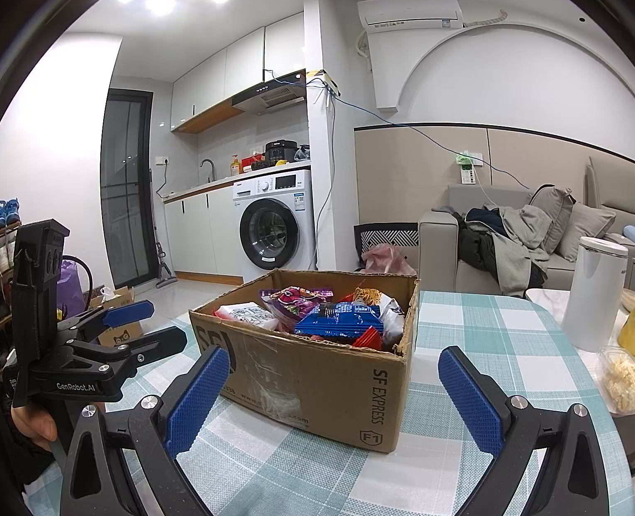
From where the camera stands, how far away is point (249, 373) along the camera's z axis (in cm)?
20.7

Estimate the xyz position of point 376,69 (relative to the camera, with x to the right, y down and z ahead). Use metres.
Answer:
(0.635, -2.238, 2.325)

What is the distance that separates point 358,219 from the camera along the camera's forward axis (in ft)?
9.50

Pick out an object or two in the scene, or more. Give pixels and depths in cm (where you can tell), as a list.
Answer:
- brown SF cardboard box [322,376]: 16.7 cm
- white canister [592,294]

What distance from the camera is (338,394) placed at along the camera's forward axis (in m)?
0.17

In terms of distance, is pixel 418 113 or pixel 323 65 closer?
pixel 323 65

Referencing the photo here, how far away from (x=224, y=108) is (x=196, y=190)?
1073mm

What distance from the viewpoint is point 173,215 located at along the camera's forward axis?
272.2 centimetres

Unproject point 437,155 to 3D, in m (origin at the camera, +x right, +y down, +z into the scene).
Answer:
(1.284, -1.150, 2.406)

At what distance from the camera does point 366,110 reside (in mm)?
2592

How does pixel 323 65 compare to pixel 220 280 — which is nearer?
pixel 323 65

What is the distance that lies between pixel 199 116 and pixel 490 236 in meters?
3.20

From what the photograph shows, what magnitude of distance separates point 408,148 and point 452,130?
0.56 metres

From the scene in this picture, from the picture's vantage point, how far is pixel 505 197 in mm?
1999

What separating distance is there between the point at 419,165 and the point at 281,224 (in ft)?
5.36

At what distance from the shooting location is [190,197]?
2523 millimetres

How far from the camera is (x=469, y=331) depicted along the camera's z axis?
341mm

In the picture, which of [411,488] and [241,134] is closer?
[411,488]
